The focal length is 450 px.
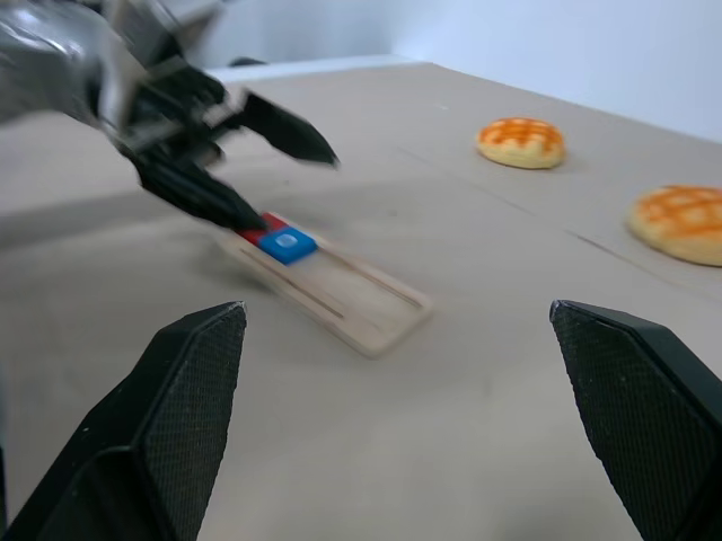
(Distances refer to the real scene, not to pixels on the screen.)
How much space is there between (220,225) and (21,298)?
13.8cm

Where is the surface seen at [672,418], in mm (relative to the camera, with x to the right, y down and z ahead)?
(45, 21, 64)

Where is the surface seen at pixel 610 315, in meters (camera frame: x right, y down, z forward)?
(0.047, 0.008, 0.084)

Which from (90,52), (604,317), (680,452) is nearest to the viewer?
(680,452)

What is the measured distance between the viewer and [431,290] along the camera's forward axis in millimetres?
284

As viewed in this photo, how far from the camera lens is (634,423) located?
0.07 meters

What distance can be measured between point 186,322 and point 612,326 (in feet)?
0.25

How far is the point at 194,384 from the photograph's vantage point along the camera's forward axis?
0.07 metres

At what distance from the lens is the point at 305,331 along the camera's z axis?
24.9 cm

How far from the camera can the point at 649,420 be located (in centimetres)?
6.9

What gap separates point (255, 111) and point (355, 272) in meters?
0.12

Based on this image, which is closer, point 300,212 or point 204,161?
point 204,161

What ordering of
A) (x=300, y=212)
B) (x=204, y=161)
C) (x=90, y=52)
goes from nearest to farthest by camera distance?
(x=90, y=52)
(x=204, y=161)
(x=300, y=212)

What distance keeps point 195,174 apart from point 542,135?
368 mm

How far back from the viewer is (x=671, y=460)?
0.210ft

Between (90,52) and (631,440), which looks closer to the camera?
(631,440)

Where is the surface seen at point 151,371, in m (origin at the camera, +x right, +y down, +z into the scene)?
(-0.031, 0.015, 0.066)

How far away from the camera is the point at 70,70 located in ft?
0.77

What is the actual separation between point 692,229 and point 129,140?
1.237ft

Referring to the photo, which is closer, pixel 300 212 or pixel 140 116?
pixel 140 116

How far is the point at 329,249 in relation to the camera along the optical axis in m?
0.32

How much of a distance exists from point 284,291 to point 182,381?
0.21 meters

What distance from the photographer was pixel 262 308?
0.27 metres
